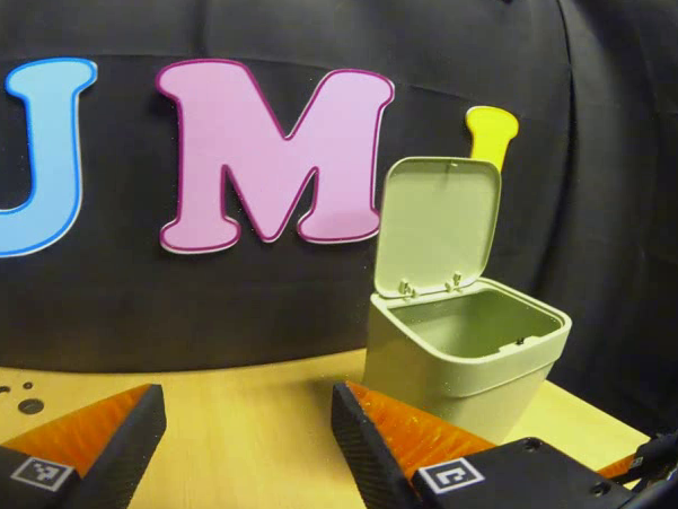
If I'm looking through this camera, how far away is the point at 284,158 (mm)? 488 millimeters
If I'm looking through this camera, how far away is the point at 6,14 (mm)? 214 millimeters
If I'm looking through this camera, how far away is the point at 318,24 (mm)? 429 millimeters
